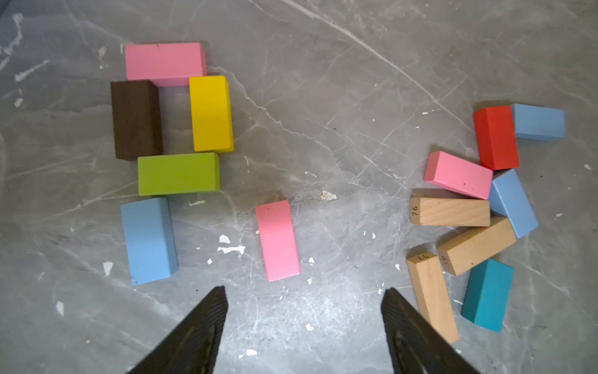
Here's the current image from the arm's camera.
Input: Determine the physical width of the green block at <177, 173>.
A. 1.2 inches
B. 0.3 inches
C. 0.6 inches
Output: A.
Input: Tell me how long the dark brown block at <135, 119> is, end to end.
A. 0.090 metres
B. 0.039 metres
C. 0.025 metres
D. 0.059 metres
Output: D.
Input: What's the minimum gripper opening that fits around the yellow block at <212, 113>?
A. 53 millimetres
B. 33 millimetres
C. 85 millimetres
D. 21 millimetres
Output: B.
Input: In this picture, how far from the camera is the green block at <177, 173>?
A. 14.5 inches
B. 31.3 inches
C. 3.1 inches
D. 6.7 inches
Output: D.
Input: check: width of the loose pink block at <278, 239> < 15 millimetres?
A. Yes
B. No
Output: B.
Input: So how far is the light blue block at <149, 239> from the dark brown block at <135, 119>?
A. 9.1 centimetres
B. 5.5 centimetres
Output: A.
